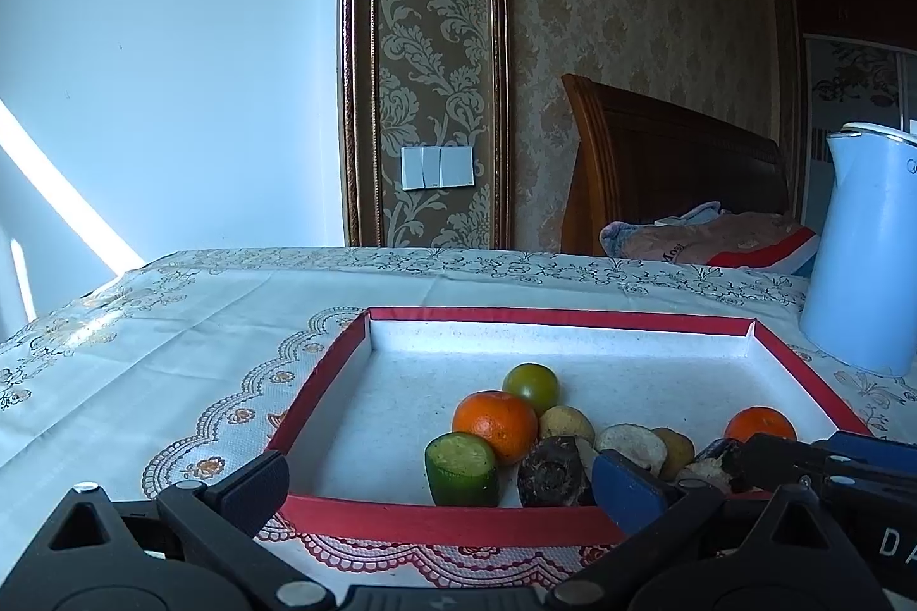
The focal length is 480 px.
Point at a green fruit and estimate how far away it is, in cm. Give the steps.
Pixel: (462, 474)
Edge pixels: (425, 469), (496, 469)
Apparent span = 496 - 425 = 71 px
True span ≈ 3.1 cm
Distance from the camera = focal length * true span / apparent span = 480 * 3.1 / 71 = 21.0 cm
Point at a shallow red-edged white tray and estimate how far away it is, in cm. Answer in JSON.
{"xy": [388, 383], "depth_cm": 31.5}
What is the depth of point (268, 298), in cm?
48.3
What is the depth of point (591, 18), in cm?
110.2
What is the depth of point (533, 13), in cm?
100.2
